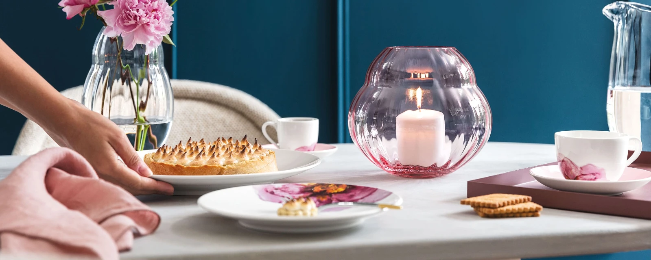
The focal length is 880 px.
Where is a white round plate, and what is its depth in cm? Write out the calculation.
Location: (273, 195)
Endpoints: (199, 204), (400, 203)
Span in pixels = √((400 − 199)² + (204 − 203)²) = 201 px
Physical span ≈ 24.1 cm
Distance from the camera = focal length × physical span / span in pixels = 880 × 24.1 / 201 = 105.5 cm
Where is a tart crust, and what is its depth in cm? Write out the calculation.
Location: (215, 169)
Endpoints: (149, 167), (276, 166)
Span in pixels = √((276 − 149)² + (167 − 166)²) = 127 px
Physical span ≈ 17.3 cm
Distance from the camera = focal length × physical span / span in pixels = 880 × 17.3 / 127 = 119.9 cm
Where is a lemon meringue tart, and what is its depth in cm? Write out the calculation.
Location: (212, 159)
Endpoints: (143, 159), (275, 157)
Span in pixels = √((275 − 143)² + (159 − 157)²) = 132 px
Physical span ≈ 18.3 cm
Distance from the camera = focal length × physical span / span in pixels = 880 × 18.3 / 132 = 122.0 cm
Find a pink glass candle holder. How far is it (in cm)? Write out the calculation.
Location: (420, 112)
Endpoints: (348, 117), (489, 108)
Span in pixels = √((489 − 348)² + (117 − 108)²) = 141 px
Physical span ≈ 21.6 cm
Distance from the camera = focal length × physical span / span in pixels = 880 × 21.6 / 141 = 134.8 cm
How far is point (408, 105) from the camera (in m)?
1.339
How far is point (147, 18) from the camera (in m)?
1.353
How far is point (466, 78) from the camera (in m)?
1.366
